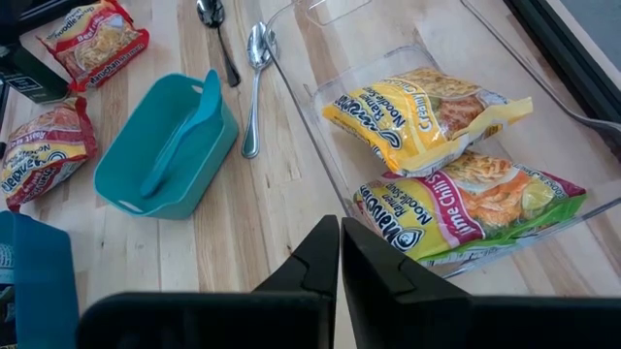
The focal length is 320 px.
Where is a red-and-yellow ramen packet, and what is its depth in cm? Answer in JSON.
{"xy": [52, 144], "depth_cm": 38.4}
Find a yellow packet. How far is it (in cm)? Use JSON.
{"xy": [423, 112], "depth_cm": 23.8}
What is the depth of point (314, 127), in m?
0.353
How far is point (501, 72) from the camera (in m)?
0.321
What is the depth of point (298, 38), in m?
0.407
